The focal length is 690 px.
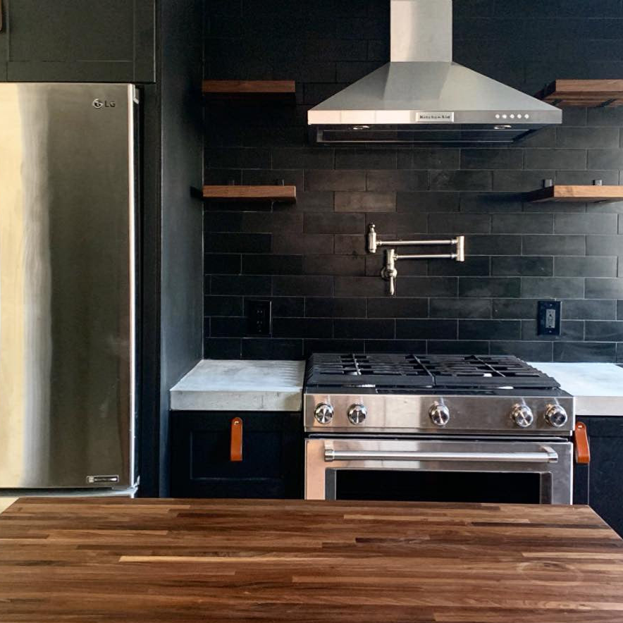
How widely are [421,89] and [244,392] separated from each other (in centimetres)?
141

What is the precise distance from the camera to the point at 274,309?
10.6 feet

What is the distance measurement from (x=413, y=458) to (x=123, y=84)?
159cm

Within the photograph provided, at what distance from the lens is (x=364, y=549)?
1.10m

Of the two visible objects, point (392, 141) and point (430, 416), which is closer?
point (430, 416)

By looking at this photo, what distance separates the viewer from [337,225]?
3.22 meters

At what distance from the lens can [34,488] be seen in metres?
2.26

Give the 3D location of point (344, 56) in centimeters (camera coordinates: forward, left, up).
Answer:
(316, -15, 118)

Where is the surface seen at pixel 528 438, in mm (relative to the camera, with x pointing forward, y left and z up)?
(2460, -775, -451)

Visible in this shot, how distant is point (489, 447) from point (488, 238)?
1.15m

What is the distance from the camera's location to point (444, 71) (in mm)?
2882

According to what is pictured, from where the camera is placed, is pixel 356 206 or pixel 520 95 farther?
pixel 356 206

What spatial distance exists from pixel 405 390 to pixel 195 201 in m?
1.27

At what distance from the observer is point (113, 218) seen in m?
2.24

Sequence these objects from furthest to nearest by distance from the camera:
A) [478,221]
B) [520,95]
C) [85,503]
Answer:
[478,221] → [520,95] → [85,503]

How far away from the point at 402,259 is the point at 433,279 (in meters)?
0.17

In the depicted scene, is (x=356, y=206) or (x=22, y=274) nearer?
(x=22, y=274)

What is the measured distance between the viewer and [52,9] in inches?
89.1

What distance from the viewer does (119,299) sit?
7.40ft

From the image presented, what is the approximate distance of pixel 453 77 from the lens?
2.83 m

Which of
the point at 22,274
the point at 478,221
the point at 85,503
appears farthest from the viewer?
the point at 478,221

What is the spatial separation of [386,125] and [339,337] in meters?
1.04

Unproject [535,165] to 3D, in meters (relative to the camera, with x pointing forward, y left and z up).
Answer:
(3.18, -1.04, 0.67)
